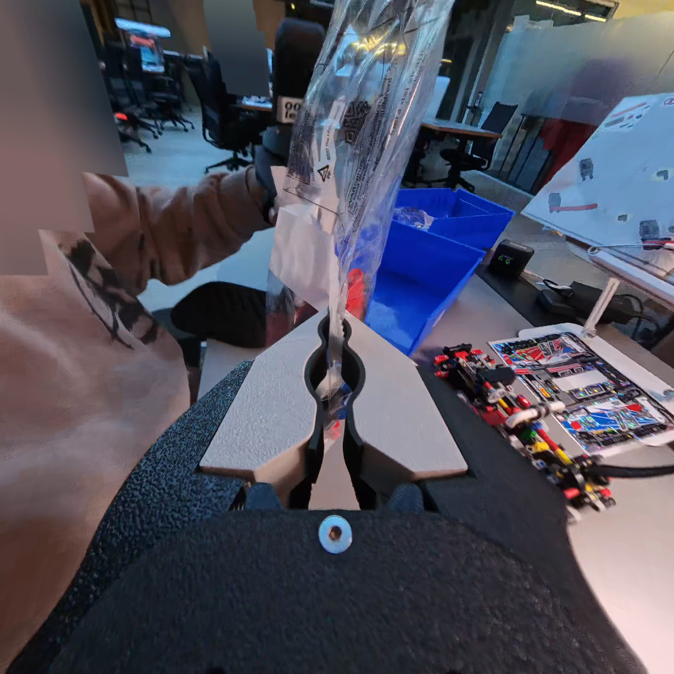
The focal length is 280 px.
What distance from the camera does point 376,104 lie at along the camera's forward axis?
0.333 feet

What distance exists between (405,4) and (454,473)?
143mm

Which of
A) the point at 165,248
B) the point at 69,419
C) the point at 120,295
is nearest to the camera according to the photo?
the point at 69,419

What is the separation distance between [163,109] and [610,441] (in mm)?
6952

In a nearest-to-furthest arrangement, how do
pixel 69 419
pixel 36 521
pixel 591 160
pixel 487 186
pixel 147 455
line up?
1. pixel 147 455
2. pixel 36 521
3. pixel 69 419
4. pixel 591 160
5. pixel 487 186

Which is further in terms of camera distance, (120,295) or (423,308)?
(423,308)

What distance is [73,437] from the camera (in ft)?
0.64

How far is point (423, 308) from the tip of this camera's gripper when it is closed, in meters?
0.42

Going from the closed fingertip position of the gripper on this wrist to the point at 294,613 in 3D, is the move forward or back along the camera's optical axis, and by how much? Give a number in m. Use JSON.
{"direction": "back", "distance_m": 0.112}

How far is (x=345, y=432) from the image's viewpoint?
80mm

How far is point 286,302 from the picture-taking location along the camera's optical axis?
166 mm

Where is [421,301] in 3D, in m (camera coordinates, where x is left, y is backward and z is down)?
(-0.166, -0.558, -0.070)

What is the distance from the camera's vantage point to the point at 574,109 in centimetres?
368.6

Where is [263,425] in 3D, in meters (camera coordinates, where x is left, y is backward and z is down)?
(0.019, -0.074, 0.023)

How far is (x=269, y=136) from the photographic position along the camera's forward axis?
288 mm

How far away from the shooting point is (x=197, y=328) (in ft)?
1.37

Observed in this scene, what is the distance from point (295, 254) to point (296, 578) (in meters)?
0.12

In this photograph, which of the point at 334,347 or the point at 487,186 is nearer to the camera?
the point at 334,347

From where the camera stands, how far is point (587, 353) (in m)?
0.47

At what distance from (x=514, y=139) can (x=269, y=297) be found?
20.528 ft

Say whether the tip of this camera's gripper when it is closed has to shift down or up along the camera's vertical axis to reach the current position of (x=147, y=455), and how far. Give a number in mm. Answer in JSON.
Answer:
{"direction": "down", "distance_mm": 42}

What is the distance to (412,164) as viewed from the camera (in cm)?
363.4

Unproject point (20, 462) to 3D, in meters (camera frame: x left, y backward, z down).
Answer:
(0.180, -0.161, 0.071)

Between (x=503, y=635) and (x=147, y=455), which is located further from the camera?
(x=147, y=455)

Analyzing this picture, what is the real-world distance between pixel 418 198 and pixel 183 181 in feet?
10.64

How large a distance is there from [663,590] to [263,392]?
1.333 feet

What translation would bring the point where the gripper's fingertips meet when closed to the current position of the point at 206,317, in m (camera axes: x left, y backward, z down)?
(0.198, -0.277, -0.015)
